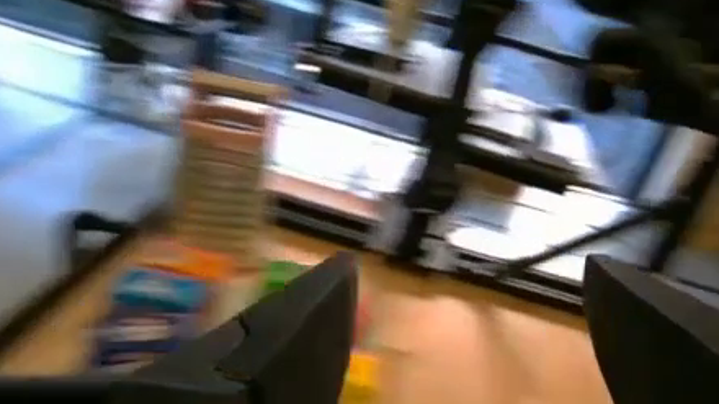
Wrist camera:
**Quick one: depth of pixel (36,49)? No need to be exact.**
approximately 3461 millimetres

**is pixel (177,198) nearer to camera compared to pixel (626,372)
True or false?**
false

**Guess how far pixel (375,195) is from the lens. No need to be exact.**
approximately 994 millimetres

**Is pixel (69,316) less than 1000 millimetres away from where the picture was taken? True or false?**
true

**what depth is pixel (427,357) at
No need to be exact.**
approximately 660 millimetres

**Estimate depth: pixel (167,62). No need to be exact.**
approximately 3169 millimetres

